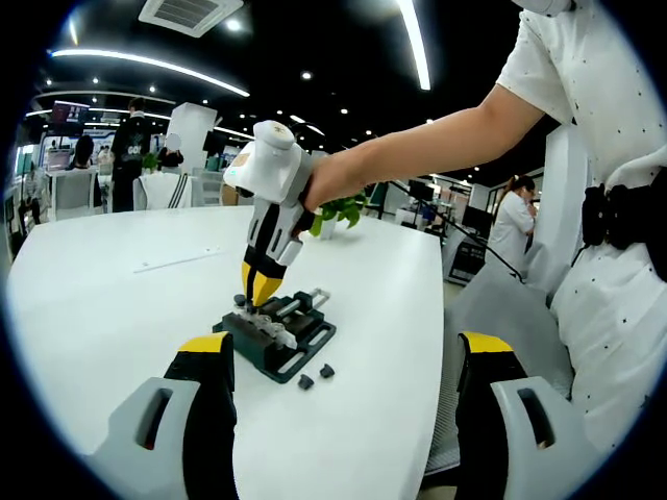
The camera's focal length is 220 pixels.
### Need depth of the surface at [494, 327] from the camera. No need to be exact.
0.3 metres

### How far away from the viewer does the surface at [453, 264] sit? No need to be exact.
2.5 metres

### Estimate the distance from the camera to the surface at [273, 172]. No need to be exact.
0.2 metres

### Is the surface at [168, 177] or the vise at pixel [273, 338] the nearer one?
The vise at pixel [273, 338]

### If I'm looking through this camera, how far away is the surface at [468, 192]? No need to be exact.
4.9 metres

